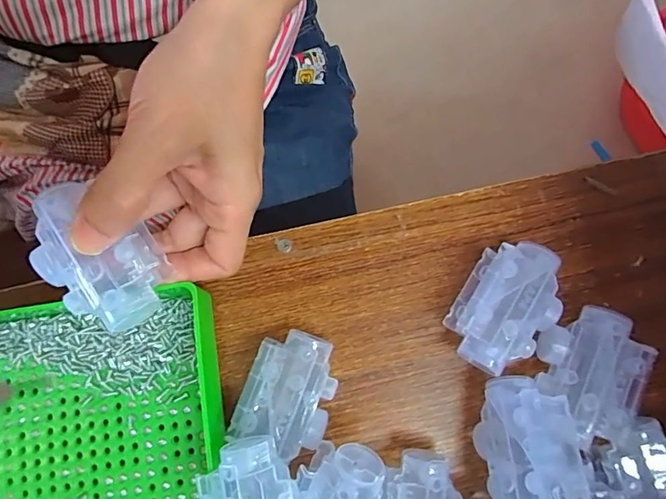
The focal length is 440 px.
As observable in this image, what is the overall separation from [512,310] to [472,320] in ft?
0.068

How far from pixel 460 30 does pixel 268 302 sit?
1089 millimetres

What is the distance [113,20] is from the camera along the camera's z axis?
28.6cm

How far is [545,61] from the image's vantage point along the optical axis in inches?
41.40

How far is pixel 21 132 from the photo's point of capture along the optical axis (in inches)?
13.04

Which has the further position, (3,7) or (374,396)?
(3,7)

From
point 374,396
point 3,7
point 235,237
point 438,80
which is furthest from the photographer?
point 438,80

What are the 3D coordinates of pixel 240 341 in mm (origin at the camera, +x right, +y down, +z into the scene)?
(-53, 52, 251)

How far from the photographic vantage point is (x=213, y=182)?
0.639 ft

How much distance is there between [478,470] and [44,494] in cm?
22.5

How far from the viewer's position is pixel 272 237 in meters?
0.261

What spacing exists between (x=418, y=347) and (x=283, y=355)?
78 millimetres

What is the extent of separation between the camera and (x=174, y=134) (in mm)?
176

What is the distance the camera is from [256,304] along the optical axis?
254 mm

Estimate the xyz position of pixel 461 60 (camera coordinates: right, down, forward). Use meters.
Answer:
(0.311, -0.458, 1.072)

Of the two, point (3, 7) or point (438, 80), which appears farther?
point (438, 80)

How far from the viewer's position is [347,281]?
25.6 cm

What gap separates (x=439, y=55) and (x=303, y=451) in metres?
1.058

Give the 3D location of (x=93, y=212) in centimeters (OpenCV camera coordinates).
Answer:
(-9.7, -1.5, 18.0)

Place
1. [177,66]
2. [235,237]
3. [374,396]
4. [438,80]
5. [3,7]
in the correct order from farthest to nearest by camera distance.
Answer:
[438,80], [3,7], [374,396], [235,237], [177,66]

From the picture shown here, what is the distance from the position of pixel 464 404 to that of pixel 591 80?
3.290ft

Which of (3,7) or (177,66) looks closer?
(177,66)

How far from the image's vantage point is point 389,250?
0.257 metres
